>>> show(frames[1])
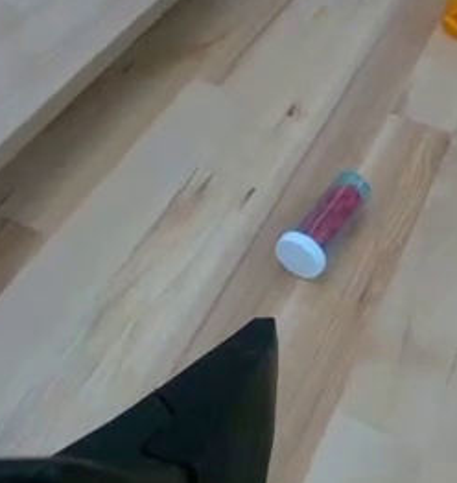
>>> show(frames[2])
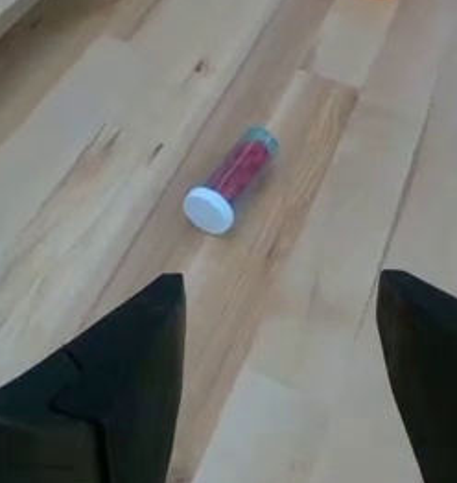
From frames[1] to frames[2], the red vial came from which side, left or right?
right
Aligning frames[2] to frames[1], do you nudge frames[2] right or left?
right
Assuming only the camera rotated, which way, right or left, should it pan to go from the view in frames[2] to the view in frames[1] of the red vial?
left
